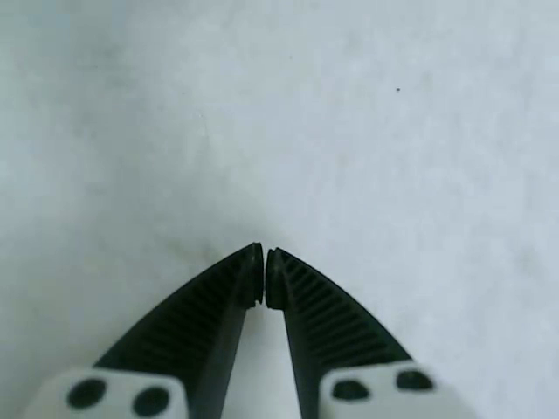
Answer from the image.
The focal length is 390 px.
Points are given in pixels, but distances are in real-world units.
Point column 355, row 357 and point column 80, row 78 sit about 13 cm from each other.
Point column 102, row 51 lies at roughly 14 cm from the camera.
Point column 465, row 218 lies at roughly 13 cm from the camera.
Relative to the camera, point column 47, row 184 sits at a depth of 14 cm.
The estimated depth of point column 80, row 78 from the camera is 14 cm.
